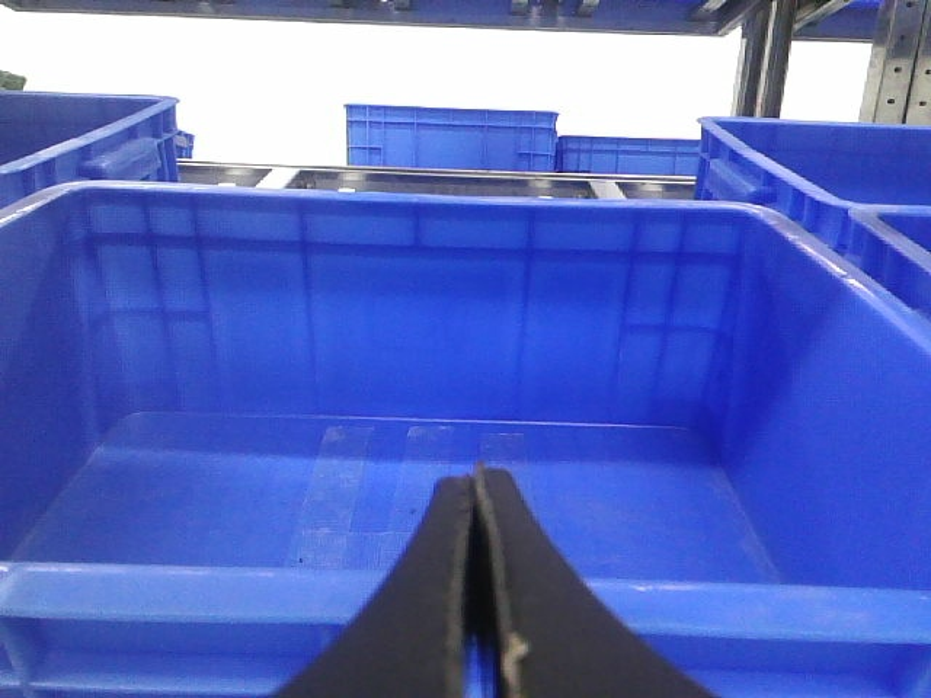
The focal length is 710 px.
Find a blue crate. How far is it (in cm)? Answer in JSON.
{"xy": [386, 137], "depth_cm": 146.4}
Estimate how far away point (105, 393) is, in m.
0.46
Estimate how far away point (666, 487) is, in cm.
45.3
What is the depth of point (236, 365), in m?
0.48
